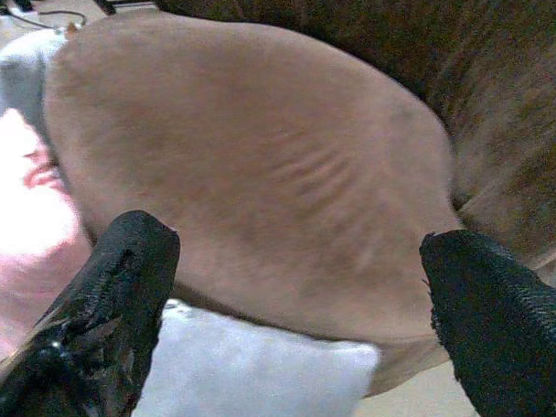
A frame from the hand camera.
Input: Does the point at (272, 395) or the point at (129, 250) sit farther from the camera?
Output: the point at (272, 395)
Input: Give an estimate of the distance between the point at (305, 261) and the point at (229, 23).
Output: 0.533 m
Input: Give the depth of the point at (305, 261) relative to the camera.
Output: 0.339 m
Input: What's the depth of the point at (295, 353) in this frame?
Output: 0.307 m
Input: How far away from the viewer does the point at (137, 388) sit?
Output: 0.072 m
